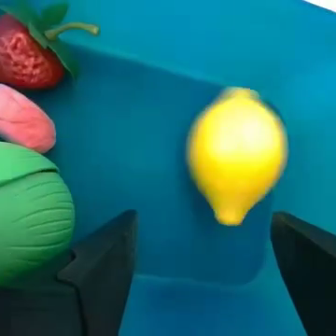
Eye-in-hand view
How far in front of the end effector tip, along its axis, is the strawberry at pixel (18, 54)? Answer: 3.2 cm.
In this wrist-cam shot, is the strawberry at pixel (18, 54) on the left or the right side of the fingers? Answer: Pretty sure it's left.
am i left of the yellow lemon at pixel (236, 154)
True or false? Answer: True.
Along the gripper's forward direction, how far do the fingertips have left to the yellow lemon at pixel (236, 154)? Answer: Close to 2.8 cm.
